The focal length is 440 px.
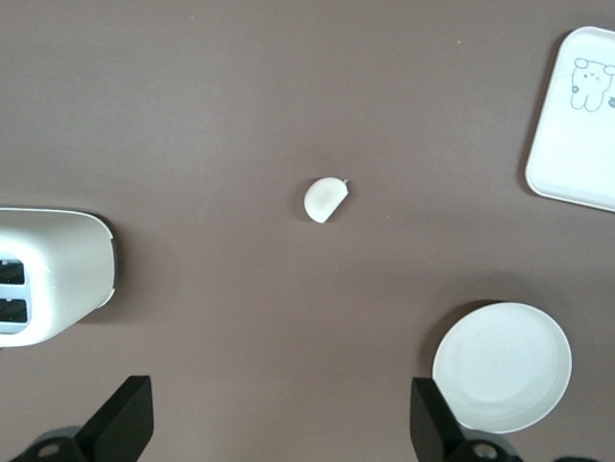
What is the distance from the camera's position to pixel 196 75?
0.57 m

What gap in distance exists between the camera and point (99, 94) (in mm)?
572

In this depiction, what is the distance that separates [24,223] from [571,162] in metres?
0.69

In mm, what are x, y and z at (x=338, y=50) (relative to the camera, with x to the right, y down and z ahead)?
(40, -233, 569)

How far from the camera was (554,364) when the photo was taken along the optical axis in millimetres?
629

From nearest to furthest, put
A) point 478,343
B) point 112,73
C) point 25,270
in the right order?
point 25,270
point 112,73
point 478,343

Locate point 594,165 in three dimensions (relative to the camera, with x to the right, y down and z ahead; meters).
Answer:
(0.387, -0.089, 0.588)

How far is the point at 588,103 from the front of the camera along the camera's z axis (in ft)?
1.89

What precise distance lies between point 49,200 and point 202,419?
0.38 m

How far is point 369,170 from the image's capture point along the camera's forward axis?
0.59 m

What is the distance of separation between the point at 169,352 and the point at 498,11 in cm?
63.8

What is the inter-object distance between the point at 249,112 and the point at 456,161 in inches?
11.20

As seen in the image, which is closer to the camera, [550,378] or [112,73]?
[112,73]

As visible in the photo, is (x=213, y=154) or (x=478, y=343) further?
(x=478, y=343)

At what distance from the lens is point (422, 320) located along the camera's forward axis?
62.4 centimetres

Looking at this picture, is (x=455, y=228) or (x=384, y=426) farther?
(x=384, y=426)

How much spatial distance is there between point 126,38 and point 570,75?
57.7cm

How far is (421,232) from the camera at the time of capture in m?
0.60

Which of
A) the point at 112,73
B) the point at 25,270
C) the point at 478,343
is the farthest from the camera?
the point at 478,343

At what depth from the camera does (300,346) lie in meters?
0.63

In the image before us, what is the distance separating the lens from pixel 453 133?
58.6 centimetres

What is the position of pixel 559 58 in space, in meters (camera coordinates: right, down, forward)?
(0.328, -0.224, 0.569)

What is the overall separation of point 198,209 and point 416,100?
32.5cm
